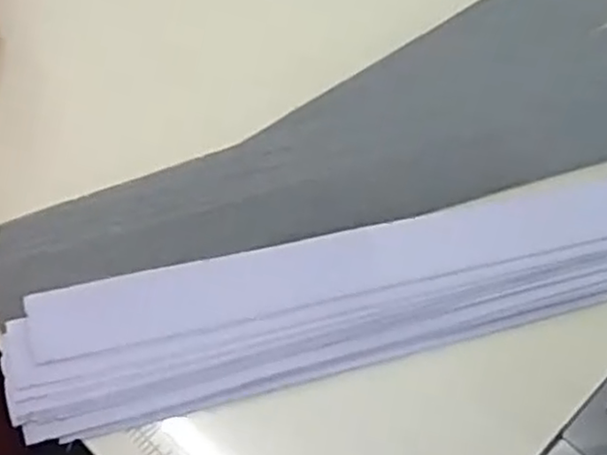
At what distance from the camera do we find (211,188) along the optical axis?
37.5 centimetres

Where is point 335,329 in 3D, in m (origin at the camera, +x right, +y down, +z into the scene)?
(0.016, 0.053, 0.364)

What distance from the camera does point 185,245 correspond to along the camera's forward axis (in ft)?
1.193

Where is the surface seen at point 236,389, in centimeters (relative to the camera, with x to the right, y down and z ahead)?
(-3.4, 8.2, 34.9)

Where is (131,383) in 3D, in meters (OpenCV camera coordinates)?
(-0.087, 0.078, 0.342)

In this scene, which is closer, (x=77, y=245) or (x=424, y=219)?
(x=77, y=245)

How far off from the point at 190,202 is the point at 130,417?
0.115 meters

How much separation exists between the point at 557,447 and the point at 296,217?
17.5cm

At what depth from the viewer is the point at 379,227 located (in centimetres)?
40.0

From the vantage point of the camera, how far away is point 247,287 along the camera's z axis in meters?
0.365

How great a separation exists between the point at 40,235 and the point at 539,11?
31.7cm

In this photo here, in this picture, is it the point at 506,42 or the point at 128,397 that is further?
the point at 506,42

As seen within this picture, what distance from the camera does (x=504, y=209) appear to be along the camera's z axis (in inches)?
16.11

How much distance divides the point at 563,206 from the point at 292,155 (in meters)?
0.150

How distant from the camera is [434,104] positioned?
1.379ft

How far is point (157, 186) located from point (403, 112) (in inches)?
5.70

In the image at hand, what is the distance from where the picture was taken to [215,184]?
1.237ft

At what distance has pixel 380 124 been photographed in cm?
41.2

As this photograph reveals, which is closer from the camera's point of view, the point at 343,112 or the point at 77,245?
the point at 77,245

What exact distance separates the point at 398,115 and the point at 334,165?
1.86 inches

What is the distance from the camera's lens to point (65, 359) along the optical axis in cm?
33.9
